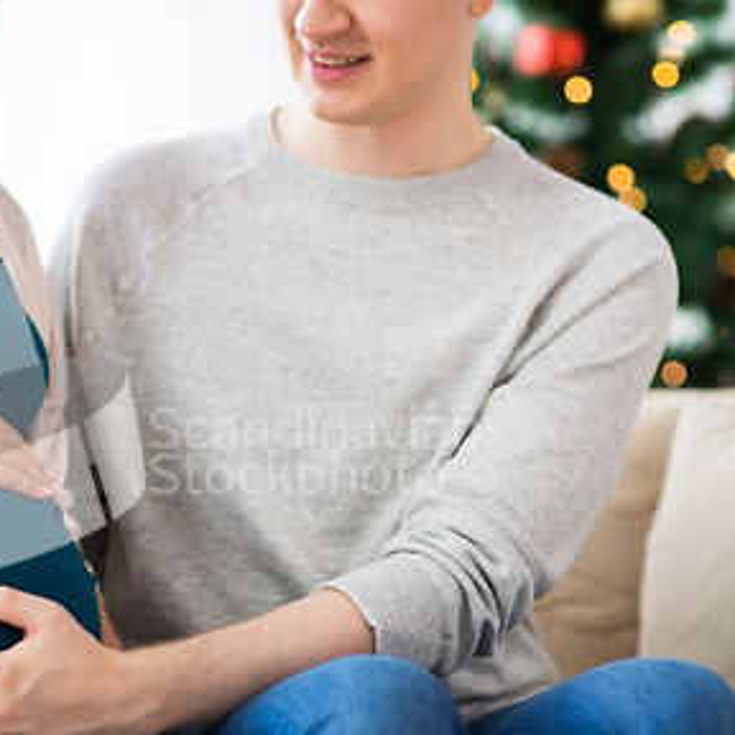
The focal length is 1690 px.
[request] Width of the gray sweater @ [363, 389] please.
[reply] 48.0 centimetres.
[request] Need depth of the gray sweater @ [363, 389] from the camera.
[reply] 138.9 centimetres.
